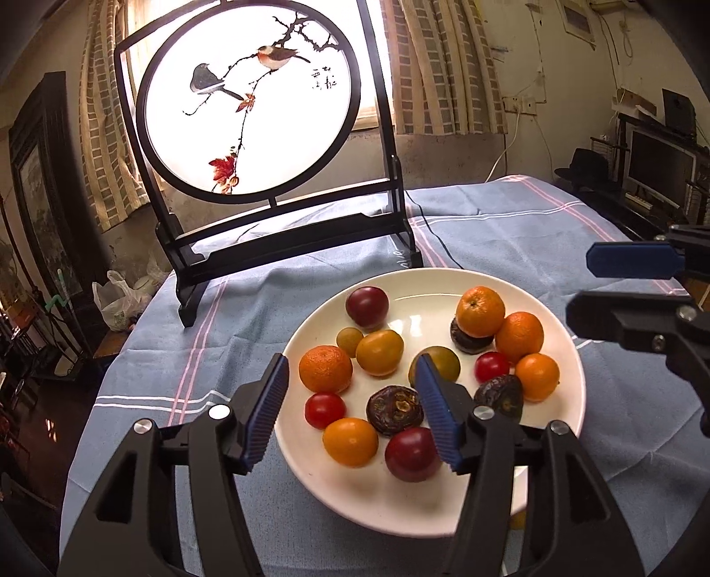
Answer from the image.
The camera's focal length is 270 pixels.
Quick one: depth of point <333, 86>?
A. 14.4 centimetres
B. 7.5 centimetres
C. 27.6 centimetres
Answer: C
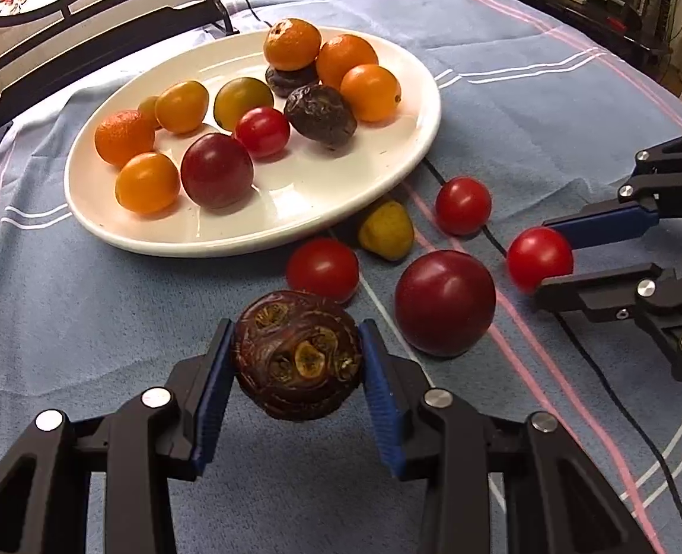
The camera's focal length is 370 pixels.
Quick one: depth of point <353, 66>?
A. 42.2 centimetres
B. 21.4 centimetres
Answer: B
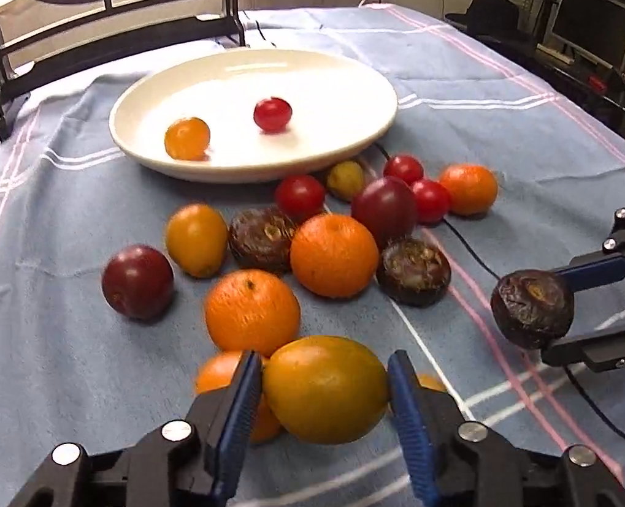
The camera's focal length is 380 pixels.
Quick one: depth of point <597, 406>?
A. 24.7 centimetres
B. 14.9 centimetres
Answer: B
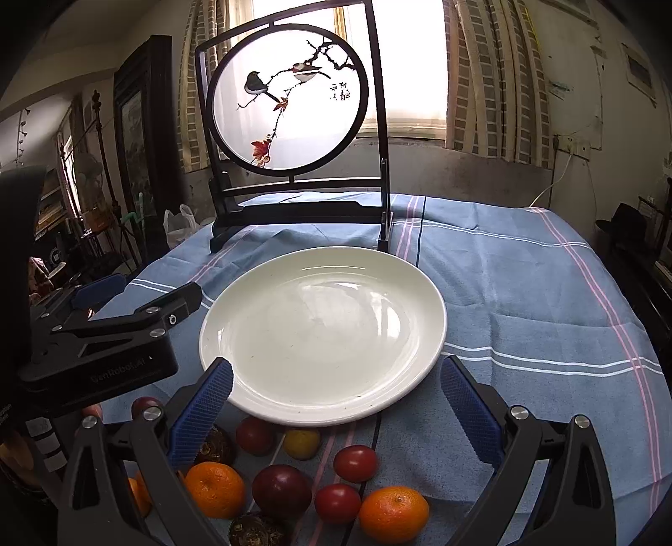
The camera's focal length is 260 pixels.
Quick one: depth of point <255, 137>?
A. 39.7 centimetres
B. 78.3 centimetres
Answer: A
